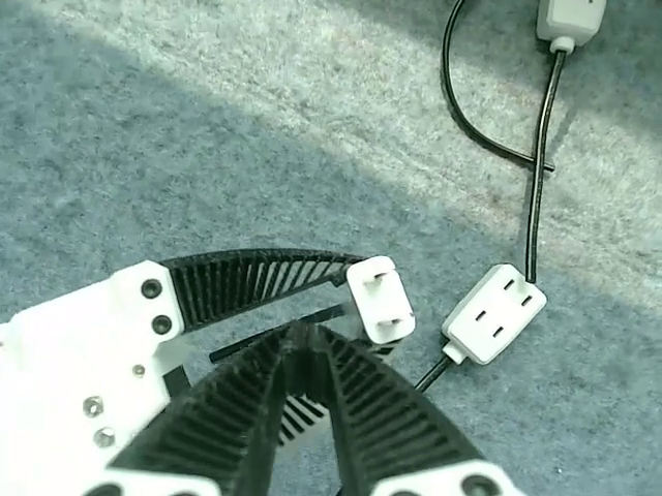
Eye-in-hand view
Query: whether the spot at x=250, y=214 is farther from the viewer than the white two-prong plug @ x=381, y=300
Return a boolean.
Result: True
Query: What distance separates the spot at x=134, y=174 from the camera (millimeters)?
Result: 258 mm from the camera.
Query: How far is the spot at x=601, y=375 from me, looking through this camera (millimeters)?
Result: 258 mm from the camera.
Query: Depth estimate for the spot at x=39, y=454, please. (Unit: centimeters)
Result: About 10.3 cm from the camera.
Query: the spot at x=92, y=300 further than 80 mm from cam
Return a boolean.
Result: True
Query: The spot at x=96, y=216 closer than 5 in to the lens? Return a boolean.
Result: False
